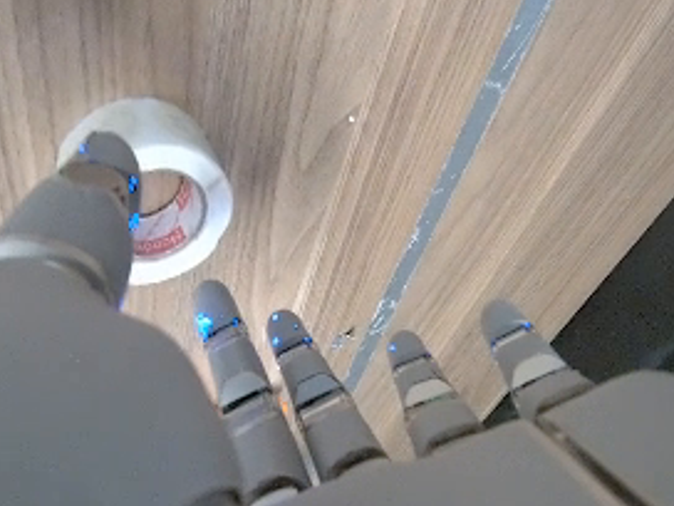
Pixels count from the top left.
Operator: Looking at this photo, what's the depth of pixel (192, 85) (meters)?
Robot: 0.225 meters
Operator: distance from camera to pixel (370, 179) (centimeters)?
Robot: 30.9 centimeters
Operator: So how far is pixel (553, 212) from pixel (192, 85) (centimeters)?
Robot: 29.3 centimeters
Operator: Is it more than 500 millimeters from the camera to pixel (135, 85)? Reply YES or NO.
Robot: NO
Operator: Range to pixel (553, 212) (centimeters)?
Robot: 42.3 centimeters
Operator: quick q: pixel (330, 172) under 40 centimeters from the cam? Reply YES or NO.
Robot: YES
